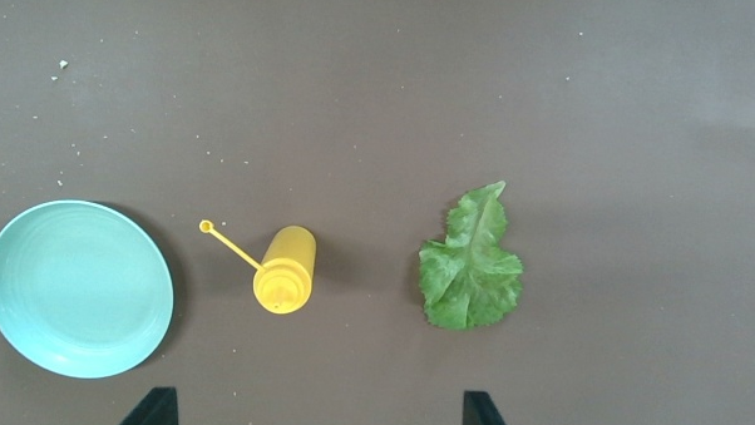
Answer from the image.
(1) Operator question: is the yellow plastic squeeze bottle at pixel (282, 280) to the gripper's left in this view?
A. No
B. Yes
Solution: B.
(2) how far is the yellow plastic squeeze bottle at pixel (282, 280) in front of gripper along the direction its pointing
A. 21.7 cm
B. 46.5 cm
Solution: A.
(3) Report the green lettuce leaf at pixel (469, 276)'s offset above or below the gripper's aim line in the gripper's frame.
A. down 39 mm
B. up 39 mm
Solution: A.
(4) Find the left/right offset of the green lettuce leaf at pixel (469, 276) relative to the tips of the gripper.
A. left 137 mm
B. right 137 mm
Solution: B.
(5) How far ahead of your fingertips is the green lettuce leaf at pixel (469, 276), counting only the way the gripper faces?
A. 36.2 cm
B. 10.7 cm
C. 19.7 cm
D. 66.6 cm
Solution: A.
